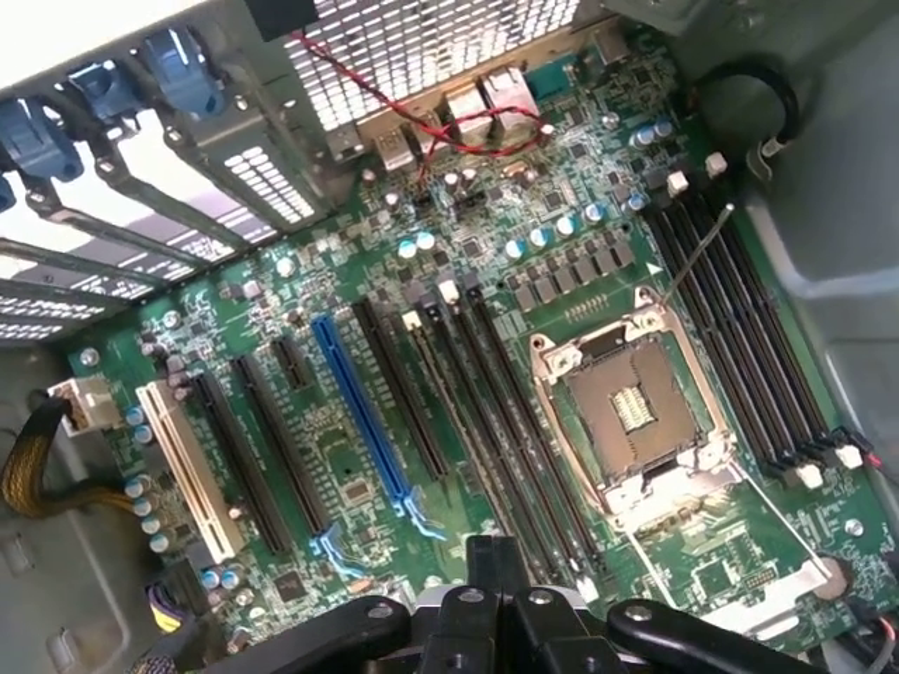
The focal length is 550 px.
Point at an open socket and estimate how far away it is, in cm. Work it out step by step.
Location: (635, 409)
Opposite edges: (596, 331), (678, 509)
Size in the image = √((678 − 596)² + (509 − 331)²) = 196 px
True size ≈ 9.4 cm
Distance = focal length × true size / size in the image = 550 × 9.4 / 196 = 26.4 cm
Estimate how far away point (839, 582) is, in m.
0.262
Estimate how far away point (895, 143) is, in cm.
18.3
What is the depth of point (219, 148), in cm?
15.7
